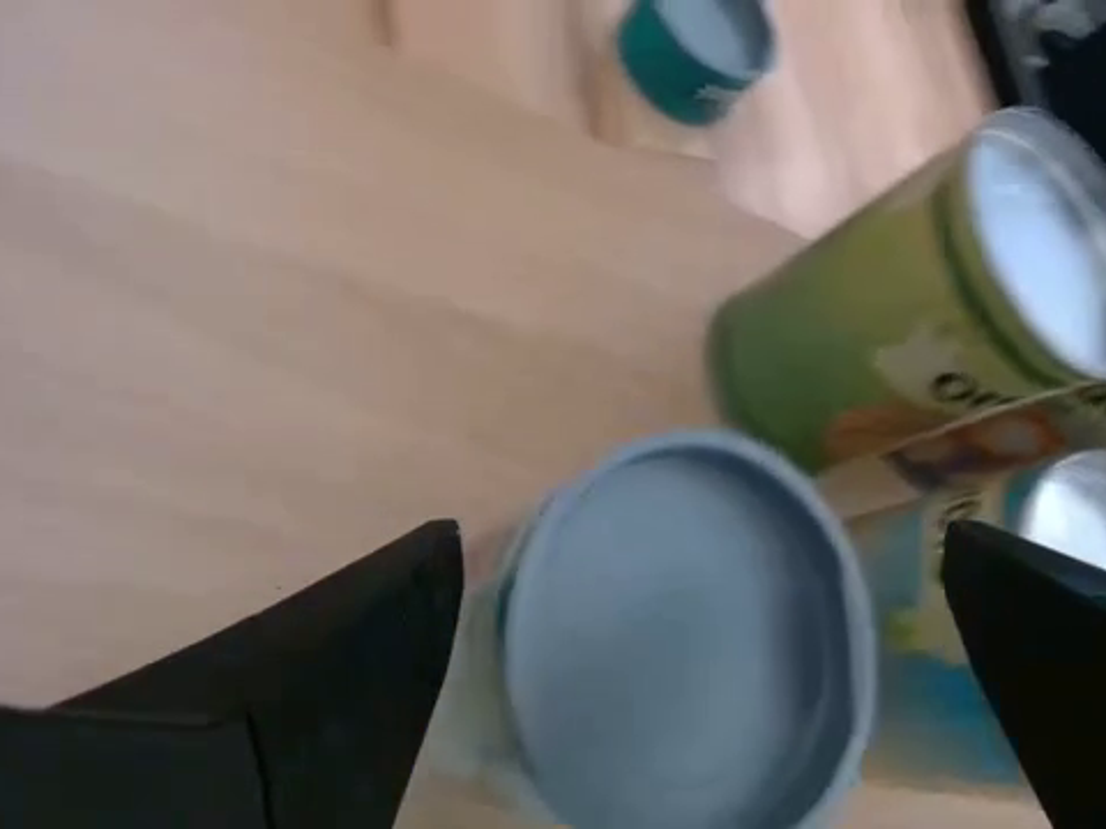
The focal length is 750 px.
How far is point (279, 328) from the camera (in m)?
0.175
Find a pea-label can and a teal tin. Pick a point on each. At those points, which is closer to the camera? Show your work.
Pea-label can: pixel (955, 309), depth: about 16.7 cm
Teal tin: pixel (699, 47), depth: about 30.4 cm
Compare the depths: 16.7 < 30.4
Closer to the camera: pea-label can
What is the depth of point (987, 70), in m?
0.485
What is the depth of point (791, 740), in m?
0.111
